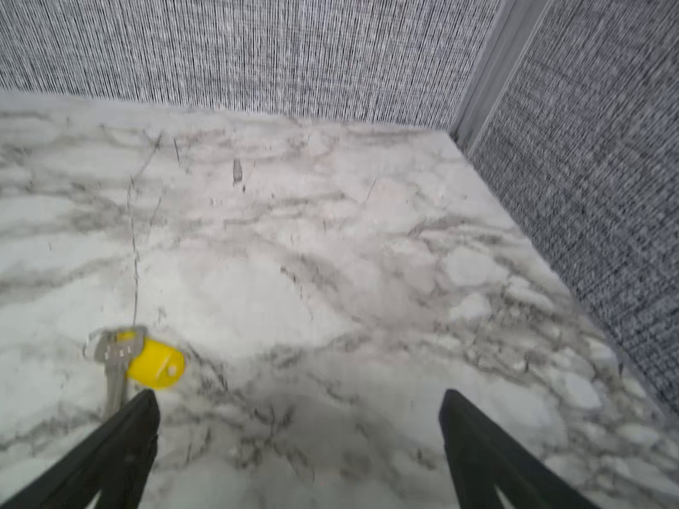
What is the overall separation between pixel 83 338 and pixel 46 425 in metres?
0.04

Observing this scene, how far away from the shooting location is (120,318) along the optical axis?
0.547ft

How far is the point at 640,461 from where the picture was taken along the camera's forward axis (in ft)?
0.61

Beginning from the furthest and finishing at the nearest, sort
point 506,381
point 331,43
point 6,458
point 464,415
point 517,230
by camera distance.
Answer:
1. point 331,43
2. point 517,230
3. point 506,381
4. point 6,458
5. point 464,415

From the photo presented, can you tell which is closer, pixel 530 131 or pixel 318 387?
pixel 318 387

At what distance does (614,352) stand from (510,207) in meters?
0.23

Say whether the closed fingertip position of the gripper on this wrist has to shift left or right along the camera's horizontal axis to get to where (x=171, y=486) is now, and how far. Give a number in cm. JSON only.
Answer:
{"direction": "left", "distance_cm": 6.4}

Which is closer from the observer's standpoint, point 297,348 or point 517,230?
point 297,348

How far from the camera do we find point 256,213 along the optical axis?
0.25 metres

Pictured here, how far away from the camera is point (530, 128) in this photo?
0.39m

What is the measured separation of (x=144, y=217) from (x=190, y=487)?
19.0 cm

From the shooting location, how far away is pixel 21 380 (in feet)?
0.44

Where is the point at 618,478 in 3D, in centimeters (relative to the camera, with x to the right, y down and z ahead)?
(14.5, 11.0, 17.7)

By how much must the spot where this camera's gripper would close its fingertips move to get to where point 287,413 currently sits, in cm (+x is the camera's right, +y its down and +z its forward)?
(-1.6, 3.4, 6.2)

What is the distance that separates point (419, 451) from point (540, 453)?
0.224ft

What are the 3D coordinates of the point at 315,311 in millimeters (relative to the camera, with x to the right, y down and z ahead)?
(-19, 37, 201)

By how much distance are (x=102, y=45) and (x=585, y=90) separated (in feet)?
1.93

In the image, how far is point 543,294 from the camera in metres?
0.26

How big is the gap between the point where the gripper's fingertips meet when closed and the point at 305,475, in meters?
0.07

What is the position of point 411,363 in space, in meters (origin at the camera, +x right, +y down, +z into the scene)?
(0.044, 0.065, 0.192)

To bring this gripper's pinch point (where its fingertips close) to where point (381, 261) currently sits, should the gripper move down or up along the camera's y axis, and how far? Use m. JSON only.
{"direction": "up", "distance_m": 0.042}

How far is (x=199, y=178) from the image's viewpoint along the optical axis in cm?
27.1

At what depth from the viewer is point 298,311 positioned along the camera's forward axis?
0.20 metres

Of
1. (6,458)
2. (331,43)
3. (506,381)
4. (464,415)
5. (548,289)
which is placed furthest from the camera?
(331,43)

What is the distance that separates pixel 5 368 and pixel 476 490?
226mm

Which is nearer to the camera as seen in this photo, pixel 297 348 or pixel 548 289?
pixel 297 348

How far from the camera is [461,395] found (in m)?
0.09
